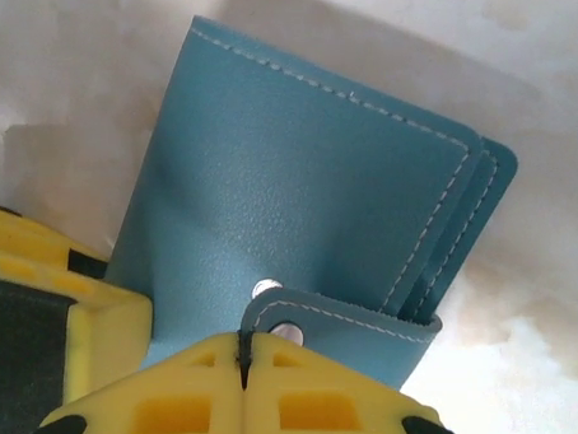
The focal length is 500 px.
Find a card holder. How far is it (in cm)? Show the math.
Location: (289, 173)
Edges: (139, 174), (439, 298)
Apparent size = sqrt((439 - 139)^2 + (298 - 174)^2) = 325 px
Physical size ≈ 7.7 cm
Distance from the camera = focal length * physical size / apparent size = 500 * 7.7 / 325 = 11.8 cm
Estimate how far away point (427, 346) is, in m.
0.111
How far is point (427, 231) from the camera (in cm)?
10.5
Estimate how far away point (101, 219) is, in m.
0.152
